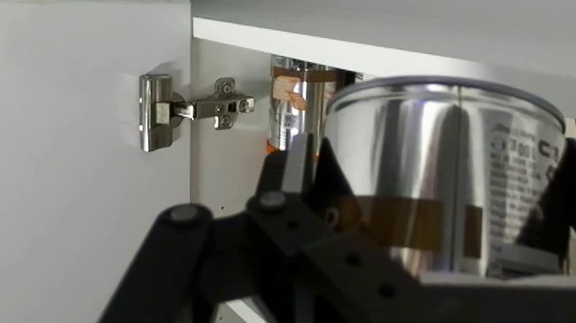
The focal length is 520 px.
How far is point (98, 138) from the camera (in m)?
0.438
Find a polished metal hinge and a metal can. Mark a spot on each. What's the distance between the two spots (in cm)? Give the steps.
Polished metal hinge: pixel (166, 109), depth ≈ 45.5 cm
Metal can: pixel (446, 143), depth ≈ 13.3 cm
Difference across the image ≈ 16.4 cm
Depth difference = 45.5 - 13.3 = 32.2 cm
Total distance = √(difference across the image² + depth difference²) = √(16.4² + 32.2²) = 36.1 cm
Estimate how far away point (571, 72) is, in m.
0.234
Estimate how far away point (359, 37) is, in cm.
35.0
